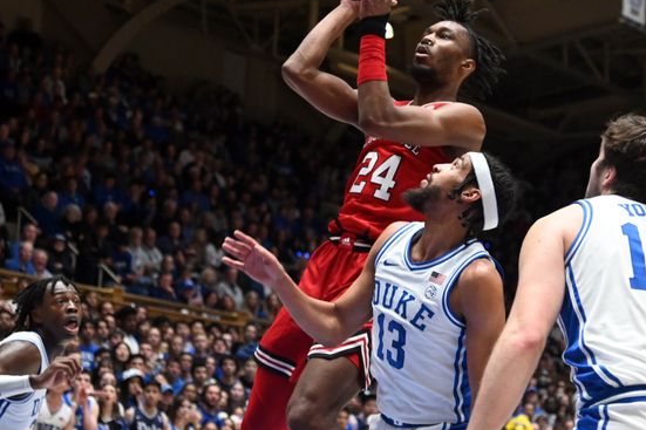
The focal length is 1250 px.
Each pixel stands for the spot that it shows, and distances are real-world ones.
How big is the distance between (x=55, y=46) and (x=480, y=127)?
629 inches

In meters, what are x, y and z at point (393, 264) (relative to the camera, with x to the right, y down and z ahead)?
(0.24, 0.17, 4.24)

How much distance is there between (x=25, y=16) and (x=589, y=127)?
43.8 feet

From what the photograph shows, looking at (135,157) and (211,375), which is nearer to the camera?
(211,375)

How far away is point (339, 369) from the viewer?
187 inches

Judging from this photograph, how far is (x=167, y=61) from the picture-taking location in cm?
2293

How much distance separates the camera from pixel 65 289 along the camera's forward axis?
18.9 ft

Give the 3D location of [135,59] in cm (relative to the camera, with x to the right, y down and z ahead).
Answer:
(-324, -270, 2183)

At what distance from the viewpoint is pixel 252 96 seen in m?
24.3

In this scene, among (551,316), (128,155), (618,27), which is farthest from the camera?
(618,27)

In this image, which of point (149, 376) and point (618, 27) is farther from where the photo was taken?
point (618, 27)

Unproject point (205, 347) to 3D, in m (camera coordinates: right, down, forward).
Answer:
(-1.29, 1.46, 13.84)

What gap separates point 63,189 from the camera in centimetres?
1630

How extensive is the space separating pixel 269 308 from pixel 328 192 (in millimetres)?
5844

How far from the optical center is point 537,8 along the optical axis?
2183 cm

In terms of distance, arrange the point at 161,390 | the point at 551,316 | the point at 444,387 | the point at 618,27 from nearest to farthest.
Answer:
1. the point at 551,316
2. the point at 444,387
3. the point at 161,390
4. the point at 618,27

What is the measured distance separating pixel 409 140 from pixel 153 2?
53.8 ft

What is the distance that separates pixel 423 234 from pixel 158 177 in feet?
47.3

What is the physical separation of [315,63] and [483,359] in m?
1.63

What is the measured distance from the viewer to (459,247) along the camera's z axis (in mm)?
4156

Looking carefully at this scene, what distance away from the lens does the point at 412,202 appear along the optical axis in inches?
166

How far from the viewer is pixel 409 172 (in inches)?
199

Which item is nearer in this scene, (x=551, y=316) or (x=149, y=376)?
(x=551, y=316)
